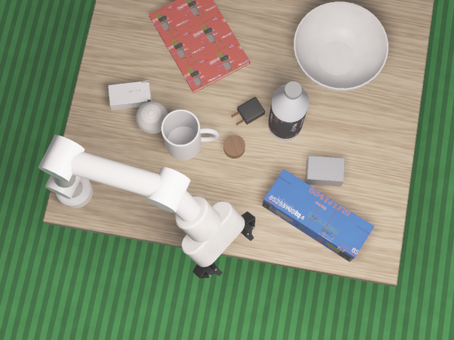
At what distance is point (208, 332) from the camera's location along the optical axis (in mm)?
2255

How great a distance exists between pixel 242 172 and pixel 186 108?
176 millimetres

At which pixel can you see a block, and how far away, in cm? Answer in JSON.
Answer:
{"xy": [325, 171], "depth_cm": 155.2}

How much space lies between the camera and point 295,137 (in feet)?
5.291

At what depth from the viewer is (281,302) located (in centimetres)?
227.5

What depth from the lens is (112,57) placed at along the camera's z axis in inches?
65.28

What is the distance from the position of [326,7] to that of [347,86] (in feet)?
0.538

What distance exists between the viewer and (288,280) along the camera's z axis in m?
2.290

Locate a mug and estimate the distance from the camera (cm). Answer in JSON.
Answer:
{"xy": [183, 133], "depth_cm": 161.5}

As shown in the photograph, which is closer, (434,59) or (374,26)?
(374,26)

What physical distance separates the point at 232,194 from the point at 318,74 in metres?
0.305

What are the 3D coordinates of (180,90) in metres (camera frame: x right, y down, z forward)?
(-0.095, -0.163, 1.641)

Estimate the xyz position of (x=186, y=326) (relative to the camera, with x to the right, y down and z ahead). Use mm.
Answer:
(-115, 442, 2259)

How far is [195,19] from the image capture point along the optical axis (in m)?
1.666

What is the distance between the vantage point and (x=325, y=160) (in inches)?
61.32

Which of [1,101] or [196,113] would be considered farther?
[1,101]

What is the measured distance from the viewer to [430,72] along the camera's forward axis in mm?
2440

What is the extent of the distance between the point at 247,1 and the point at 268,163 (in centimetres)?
35.3
